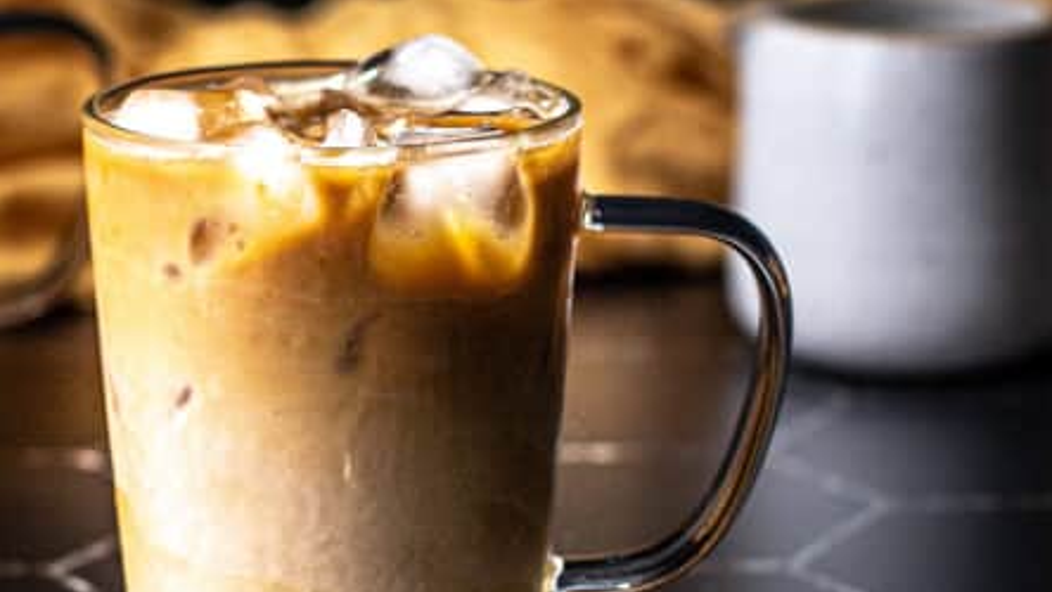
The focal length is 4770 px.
[INFO] the glass mug handle seen at (747,417) physical width: 0.044 m
[INFO] measured depth of the glass rim seen at (313,155): 0.750 m
[INFO] the glass rim seen at (313,155) length estimate: 0.081 m
[INFO] the glass mug handle seen at (747,417) depth estimate: 0.796 m
[INFO] distance from camera to the clear glass mug seen at (358,413): 0.759 m
